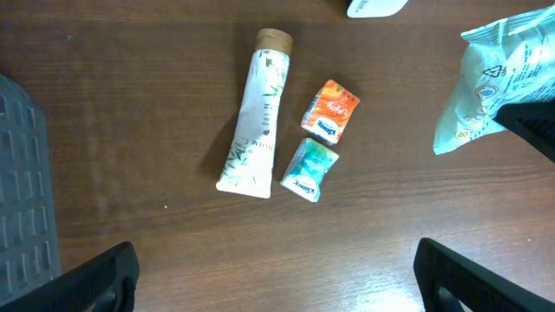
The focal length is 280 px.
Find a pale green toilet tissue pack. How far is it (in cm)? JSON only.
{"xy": [507, 63], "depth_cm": 17.5}
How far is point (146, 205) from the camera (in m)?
0.353
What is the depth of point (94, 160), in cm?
34.3
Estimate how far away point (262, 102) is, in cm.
34.8
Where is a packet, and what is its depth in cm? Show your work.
Pixel: (313, 160)
Edges: (297, 194), (322, 145)
Span in pixels = sqrt((322 - 297)**2 + (194 - 145)**2) = 55 px
True span ~ 7.3 cm
Distance from the camera = focal length * true span / span in pixels = 280 * 7.3 / 55 = 37.2 cm
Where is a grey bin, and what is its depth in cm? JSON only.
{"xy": [29, 256], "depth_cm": 26.3}
